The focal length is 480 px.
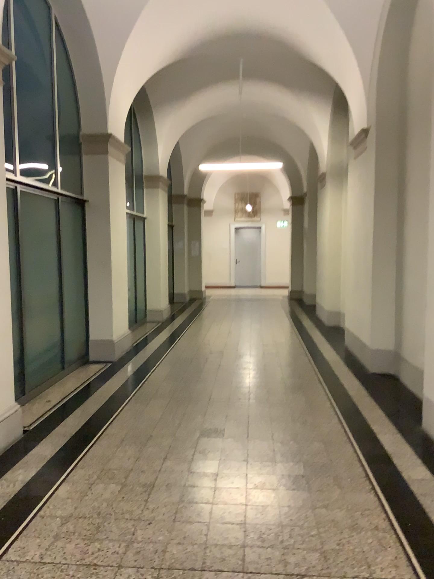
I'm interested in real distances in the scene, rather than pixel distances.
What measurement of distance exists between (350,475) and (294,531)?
2.51ft

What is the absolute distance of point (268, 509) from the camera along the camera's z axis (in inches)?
110

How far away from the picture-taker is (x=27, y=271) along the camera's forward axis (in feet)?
15.6

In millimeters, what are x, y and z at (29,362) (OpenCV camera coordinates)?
(-1850, 780, 4766)

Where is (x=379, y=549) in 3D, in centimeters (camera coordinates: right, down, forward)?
(83, 135, 243)

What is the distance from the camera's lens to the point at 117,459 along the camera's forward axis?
3.46 m

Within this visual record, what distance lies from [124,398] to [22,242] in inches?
72.5

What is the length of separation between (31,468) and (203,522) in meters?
1.36

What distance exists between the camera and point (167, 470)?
10.8 feet

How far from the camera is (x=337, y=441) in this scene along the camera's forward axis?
3734 millimetres

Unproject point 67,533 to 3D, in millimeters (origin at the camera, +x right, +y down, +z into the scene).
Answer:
(-794, 1342, 2576)

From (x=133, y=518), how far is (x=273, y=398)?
2.34 meters

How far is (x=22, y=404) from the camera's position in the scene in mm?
4168

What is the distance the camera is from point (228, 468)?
10.9ft

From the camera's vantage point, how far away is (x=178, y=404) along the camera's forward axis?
4.65 metres

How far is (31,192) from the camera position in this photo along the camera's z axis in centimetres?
490

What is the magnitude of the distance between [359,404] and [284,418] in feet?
2.52
